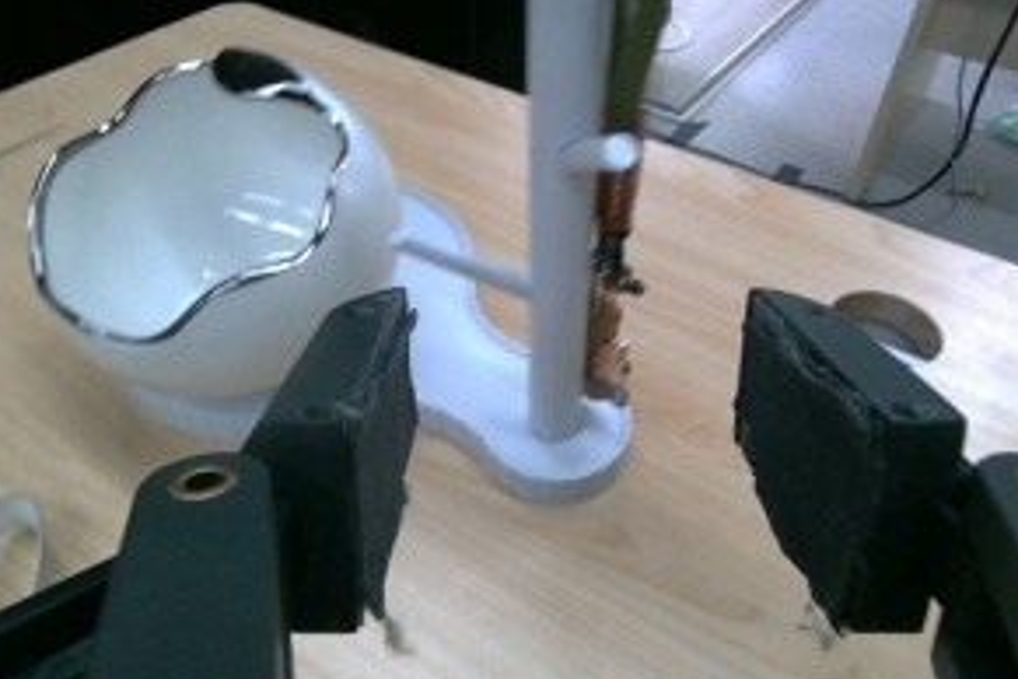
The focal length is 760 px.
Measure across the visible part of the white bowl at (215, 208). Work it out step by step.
Real span ≈ 12.1 cm
Edges: (84, 347), (344, 103)
Span in pixels = √((344 − 84)² + (347 − 103)²) = 357 px
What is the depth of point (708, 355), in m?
0.34
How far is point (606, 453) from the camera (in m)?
0.28
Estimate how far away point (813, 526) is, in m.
0.08
